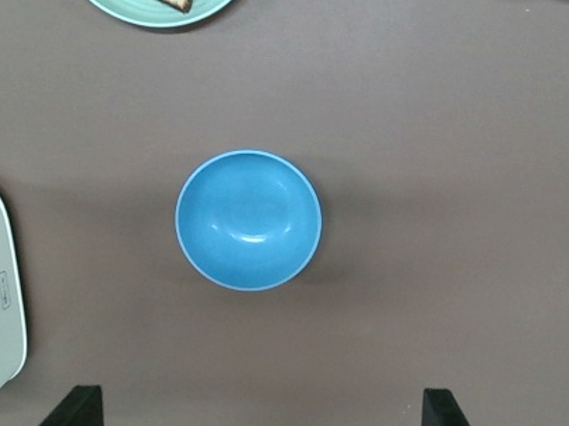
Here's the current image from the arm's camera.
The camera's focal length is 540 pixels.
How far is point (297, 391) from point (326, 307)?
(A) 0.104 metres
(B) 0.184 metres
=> A
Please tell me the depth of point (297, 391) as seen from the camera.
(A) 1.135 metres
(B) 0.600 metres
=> B
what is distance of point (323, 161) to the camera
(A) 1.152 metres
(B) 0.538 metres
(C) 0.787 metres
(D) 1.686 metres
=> B
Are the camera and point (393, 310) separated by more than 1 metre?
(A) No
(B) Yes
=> A
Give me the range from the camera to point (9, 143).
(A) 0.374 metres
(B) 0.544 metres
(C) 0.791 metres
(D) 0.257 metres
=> B
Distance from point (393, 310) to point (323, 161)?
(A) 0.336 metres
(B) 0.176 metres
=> B
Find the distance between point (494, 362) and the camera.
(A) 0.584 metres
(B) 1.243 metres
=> A
